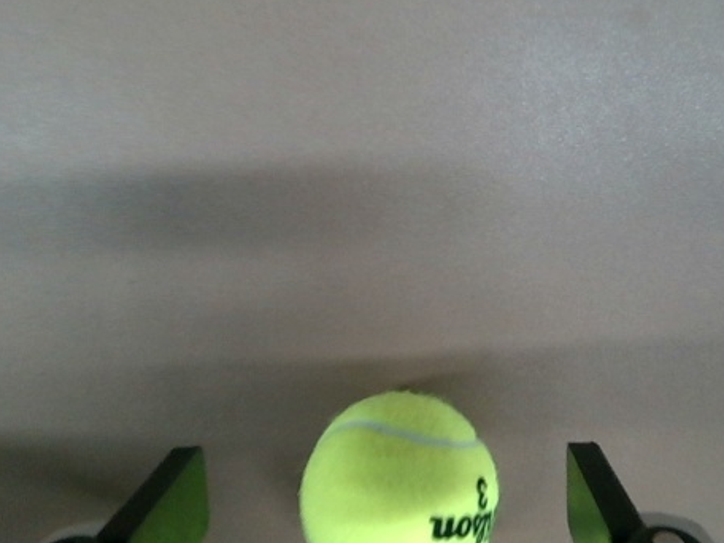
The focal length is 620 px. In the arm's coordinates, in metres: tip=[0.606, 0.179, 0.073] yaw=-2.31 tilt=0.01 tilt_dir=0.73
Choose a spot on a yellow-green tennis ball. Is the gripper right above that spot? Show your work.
Yellow-green tennis ball: pixel (400, 478)
Going straight down, the gripper lands at: (397, 381)
Offset right in the image ≈ 0.003 m
Offset up in the image ≈ -0.018 m
Image right, in the arm's axes = (cos(yaw), sin(yaw)) = (cos(-2.31), sin(-2.31)) = (-0.674, -0.739)
Image up, in the arm's axes = (-sin(yaw), cos(yaw)) = (0.739, -0.674)
Move = offset right × image right + offset up × image up = 0.003 × (-0.674, -0.739) + (-0.018) × (0.739, -0.674) = (-0.015, 0.010) m
Target = tip + move = (0.606, 0.179) + (-0.015, 0.010) = (0.591, 0.189) m
Length of the move = √((-0.015)² + 0.010²) = 0.018 m
Lined up (within 0.02 m)? 0.018 < 0.02, so yes
